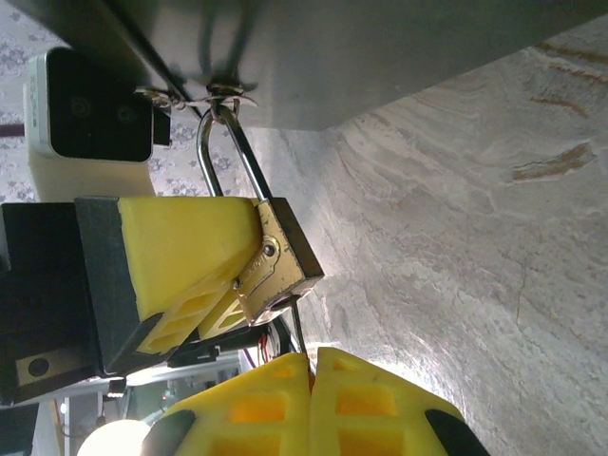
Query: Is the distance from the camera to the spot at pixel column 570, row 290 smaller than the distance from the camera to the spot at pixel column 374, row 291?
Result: yes
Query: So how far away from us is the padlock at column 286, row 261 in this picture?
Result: roughly 0.096 meters
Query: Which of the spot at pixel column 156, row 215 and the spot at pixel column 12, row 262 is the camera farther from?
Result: the spot at pixel column 12, row 262
